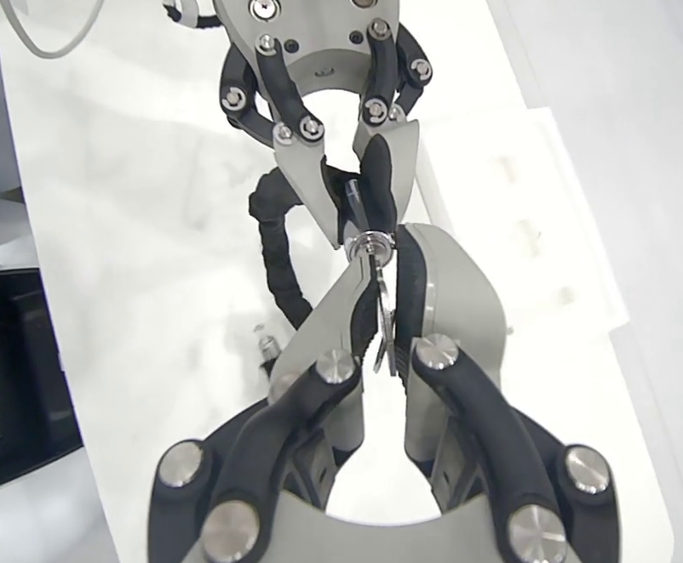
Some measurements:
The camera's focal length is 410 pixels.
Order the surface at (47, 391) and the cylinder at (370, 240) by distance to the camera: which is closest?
Looks like the cylinder at (370, 240).
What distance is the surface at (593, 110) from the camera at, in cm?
About 135 centimeters from the camera.
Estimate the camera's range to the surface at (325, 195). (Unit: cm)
17 centimeters.
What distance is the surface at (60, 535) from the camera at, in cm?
Somewhere near 63 centimeters.
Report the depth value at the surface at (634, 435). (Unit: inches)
Somewhere near 20 inches.
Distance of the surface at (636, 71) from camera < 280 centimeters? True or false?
true
